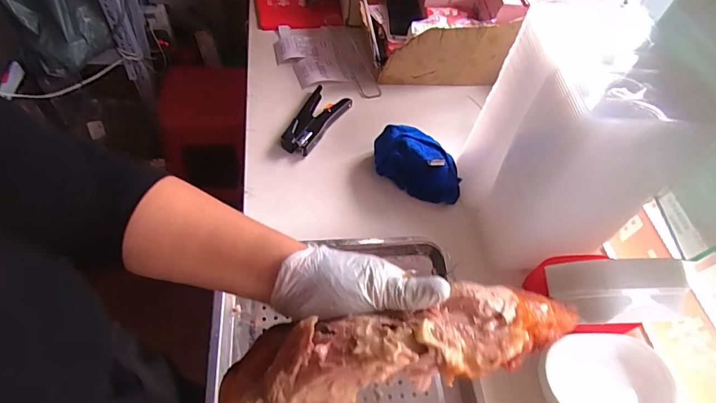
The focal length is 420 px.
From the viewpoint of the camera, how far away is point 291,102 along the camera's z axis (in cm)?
87.7

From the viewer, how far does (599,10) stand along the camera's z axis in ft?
1.95

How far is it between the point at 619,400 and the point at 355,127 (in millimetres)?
650

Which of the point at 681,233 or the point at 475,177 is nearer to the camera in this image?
the point at 681,233

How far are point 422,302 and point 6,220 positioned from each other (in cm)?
36.3

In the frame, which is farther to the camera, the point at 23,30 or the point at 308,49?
the point at 23,30

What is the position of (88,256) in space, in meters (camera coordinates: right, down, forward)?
(-0.258, 0.053, 0.397)

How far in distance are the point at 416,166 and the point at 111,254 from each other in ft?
1.59

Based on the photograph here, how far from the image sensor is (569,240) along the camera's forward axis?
0.62 m

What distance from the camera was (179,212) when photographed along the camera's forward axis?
344mm

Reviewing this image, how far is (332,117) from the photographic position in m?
0.83

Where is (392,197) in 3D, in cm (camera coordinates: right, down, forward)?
(6.3, -0.8, 77.0)

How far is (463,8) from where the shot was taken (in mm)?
924

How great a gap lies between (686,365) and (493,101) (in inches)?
18.19

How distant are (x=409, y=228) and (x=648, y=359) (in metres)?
0.39

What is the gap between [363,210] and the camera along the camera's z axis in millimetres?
757

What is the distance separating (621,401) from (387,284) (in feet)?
1.87

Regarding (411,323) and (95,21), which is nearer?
(411,323)

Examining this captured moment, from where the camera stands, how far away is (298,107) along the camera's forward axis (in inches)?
34.17

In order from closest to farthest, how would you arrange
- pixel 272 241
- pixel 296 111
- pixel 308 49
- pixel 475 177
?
1. pixel 272 241
2. pixel 475 177
3. pixel 296 111
4. pixel 308 49

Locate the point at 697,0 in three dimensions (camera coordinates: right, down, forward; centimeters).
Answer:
(43.1, -25.5, 54.1)

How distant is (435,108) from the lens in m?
0.90

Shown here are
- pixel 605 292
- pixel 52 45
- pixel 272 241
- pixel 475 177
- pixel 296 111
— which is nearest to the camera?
pixel 272 241
